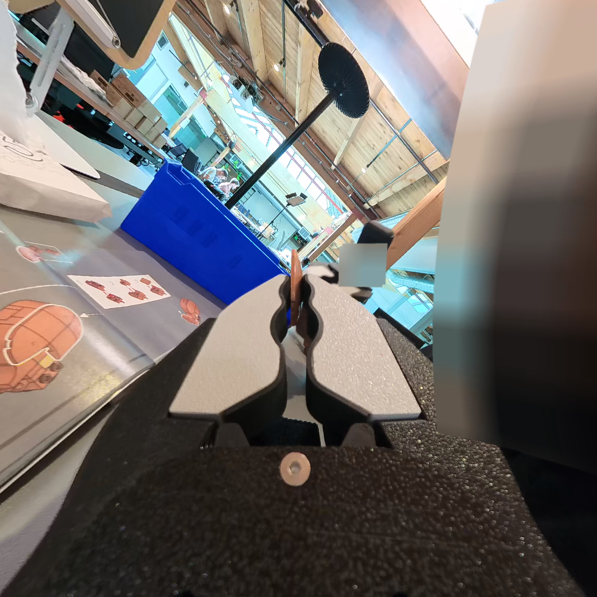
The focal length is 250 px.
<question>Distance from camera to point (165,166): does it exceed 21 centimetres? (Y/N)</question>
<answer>Y</answer>
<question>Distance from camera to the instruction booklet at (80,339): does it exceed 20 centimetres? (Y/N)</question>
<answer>N</answer>
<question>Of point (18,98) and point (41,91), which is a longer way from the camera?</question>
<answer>point (41,91)</answer>
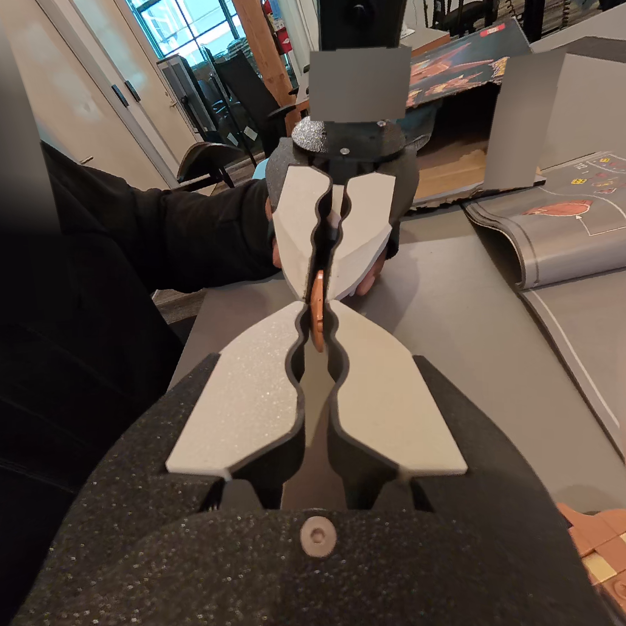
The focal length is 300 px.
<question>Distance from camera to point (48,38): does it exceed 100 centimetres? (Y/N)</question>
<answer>Y</answer>
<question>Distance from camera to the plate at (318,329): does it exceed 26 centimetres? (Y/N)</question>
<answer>N</answer>
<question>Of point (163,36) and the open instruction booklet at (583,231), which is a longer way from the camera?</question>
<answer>point (163,36)</answer>
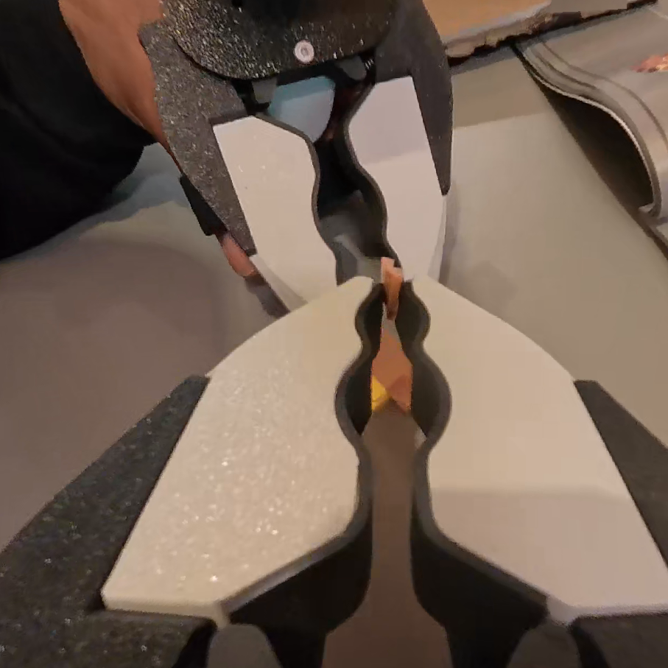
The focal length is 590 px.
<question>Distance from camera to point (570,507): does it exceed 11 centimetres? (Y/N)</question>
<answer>N</answer>
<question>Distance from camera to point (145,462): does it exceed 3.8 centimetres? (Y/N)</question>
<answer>Y</answer>
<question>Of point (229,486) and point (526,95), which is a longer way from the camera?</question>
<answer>point (526,95)</answer>
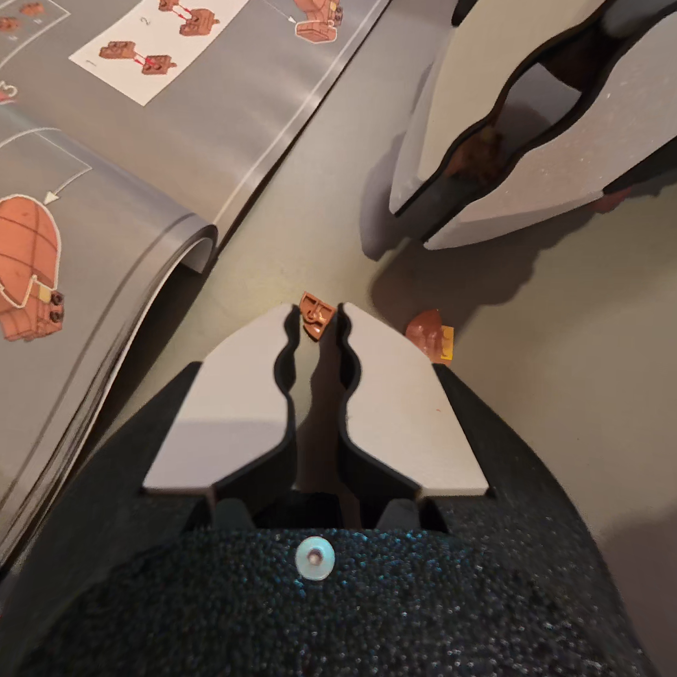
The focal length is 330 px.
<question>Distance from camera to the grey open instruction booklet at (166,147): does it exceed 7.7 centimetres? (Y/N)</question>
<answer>Y</answer>
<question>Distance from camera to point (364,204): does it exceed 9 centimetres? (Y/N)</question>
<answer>Y</answer>
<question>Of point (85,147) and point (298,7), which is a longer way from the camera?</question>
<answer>point (298,7)</answer>
